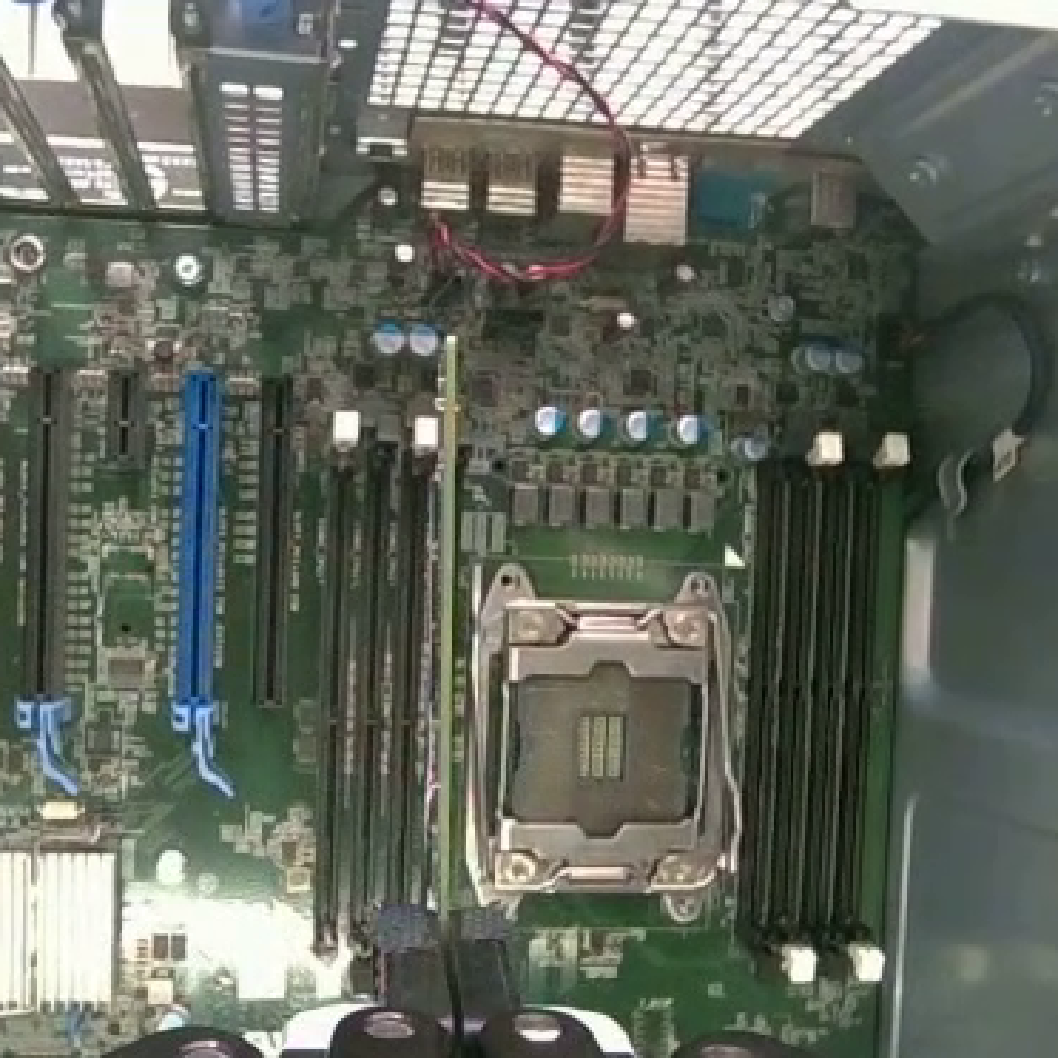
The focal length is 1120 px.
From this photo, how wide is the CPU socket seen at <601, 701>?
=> 78mm
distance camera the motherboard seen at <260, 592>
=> 313mm
